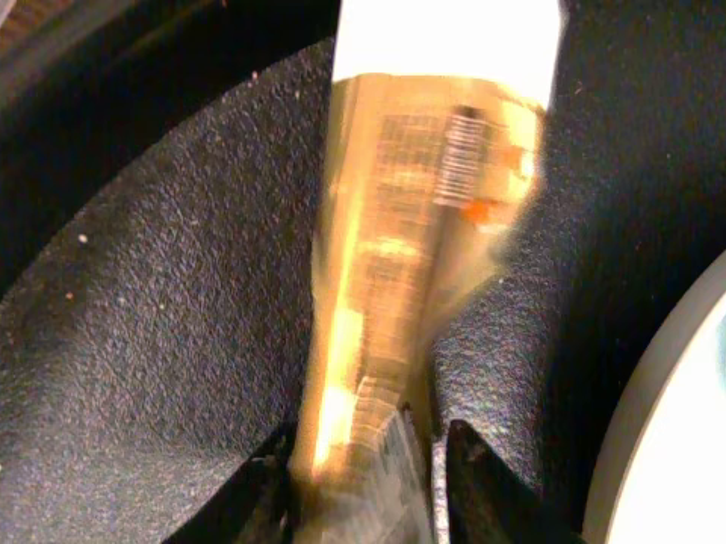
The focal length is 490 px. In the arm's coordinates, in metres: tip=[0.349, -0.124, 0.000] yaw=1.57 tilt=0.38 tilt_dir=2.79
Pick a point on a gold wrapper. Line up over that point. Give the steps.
Gold wrapper: at (431, 141)
Going straight down, the gripper lands at: (372, 446)
Error right in the image ≈ 0.009 m
Error up in the image ≈ 0.057 m
Image right, in the arm's axes = (cos(yaw), sin(yaw)) = (cos(1.57), sin(1.57)) = (0.001, 1.000)
Image up, in the arm's axes = (-sin(yaw), cos(yaw)) = (-1.000, 0.001)
Move = error right × image right + error up × image up = 0.009 × (0.001, 1.000) + 0.057 × (-1.000, 0.001) = (-0.057, 0.009) m
Goal = tip + move = (0.349, -0.124) + (-0.057, 0.009) = (0.292, -0.115) m
Length of the move = √((-0.057)² + 0.009²) = 0.058 m
Lined up already (within 0.02 m)? 0.058 ≥ 0.02, so no
